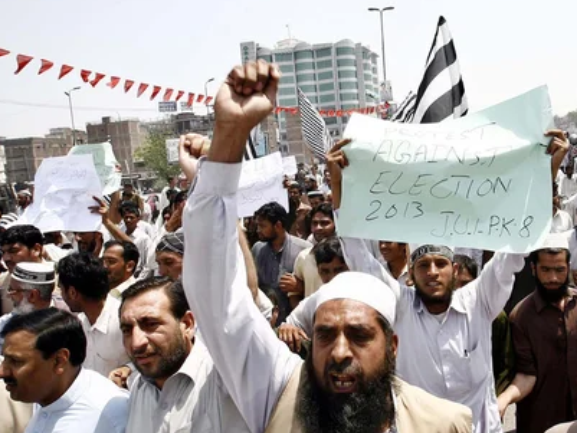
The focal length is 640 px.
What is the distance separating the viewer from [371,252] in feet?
11.5

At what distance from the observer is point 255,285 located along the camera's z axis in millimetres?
3099

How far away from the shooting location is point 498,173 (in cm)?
275

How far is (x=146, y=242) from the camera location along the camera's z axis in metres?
7.70

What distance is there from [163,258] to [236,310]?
2514 mm

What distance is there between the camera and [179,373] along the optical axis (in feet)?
7.41

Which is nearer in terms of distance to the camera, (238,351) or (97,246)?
(238,351)

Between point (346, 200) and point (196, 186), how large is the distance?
44.3 inches

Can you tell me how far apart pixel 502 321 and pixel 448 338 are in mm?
767

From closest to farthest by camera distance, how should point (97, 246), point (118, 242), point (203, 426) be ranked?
point (203, 426), point (118, 242), point (97, 246)

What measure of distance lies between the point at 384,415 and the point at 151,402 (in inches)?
33.5

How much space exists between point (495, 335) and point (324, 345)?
2104 mm

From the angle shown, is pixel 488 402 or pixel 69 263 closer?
pixel 488 402

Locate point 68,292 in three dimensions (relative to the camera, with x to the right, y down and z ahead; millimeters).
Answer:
(-1277, 445, 3888)

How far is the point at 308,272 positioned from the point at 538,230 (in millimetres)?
2626

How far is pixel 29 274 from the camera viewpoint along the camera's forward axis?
13.8ft

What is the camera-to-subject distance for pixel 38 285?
4.19 metres

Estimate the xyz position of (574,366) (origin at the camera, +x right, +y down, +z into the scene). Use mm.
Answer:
(1573, 824, 3423)

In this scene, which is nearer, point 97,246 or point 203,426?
point 203,426

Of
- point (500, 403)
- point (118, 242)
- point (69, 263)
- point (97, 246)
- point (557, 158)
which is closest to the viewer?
point (557, 158)

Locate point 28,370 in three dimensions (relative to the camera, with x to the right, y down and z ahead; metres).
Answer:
(-1.01, 0.60, 2.61)

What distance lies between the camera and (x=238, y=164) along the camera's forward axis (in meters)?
1.78

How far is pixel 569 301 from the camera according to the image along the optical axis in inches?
140
